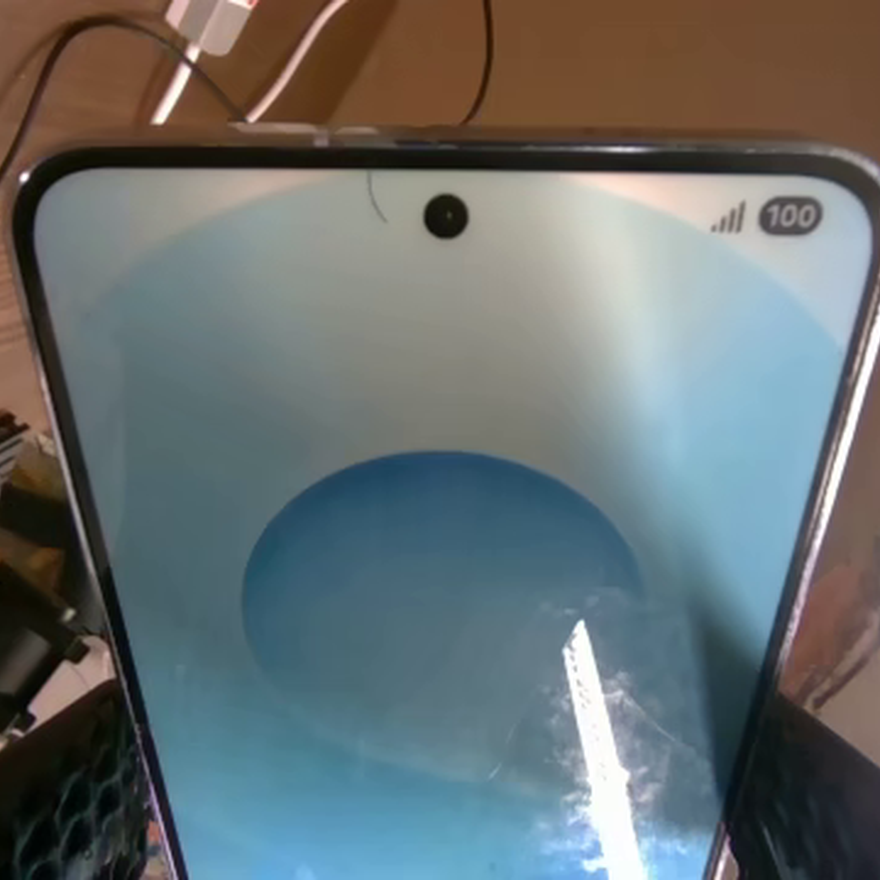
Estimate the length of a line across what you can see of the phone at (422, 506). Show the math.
Actual size ≈ 7.1 cm
Edges: (77, 506), (829, 506)
Apparent size = 829 - 77 = 752 px
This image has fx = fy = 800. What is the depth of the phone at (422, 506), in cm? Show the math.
Distance from the camera = focal length · actual size / apparent size = 800 · 7.1 / 752 = 7.6 cm
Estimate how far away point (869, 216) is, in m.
0.062
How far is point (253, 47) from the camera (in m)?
0.571
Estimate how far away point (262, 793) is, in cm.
9.1
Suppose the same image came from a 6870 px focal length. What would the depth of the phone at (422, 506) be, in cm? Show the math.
Distance from the camera = focal length · actual size / apparent size = 6870 · 7.1 / 752 = 64.9 cm
